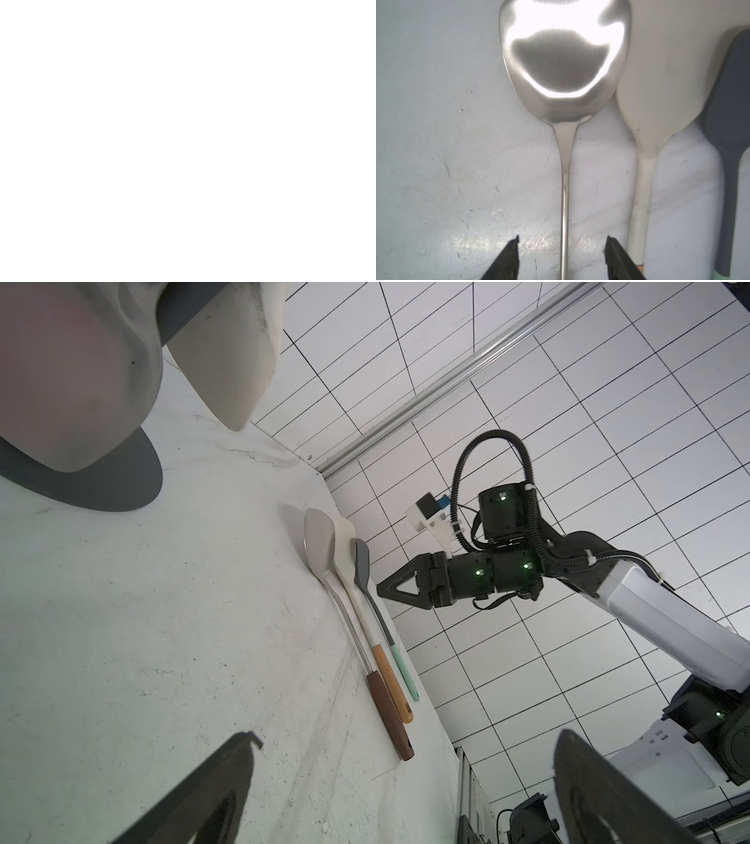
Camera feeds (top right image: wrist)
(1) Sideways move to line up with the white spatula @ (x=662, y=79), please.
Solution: Right 7.9 cm
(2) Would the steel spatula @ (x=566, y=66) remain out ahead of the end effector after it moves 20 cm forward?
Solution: No
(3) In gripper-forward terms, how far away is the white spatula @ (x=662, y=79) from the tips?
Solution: 8.3 cm
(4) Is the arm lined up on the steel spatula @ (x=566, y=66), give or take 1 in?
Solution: No
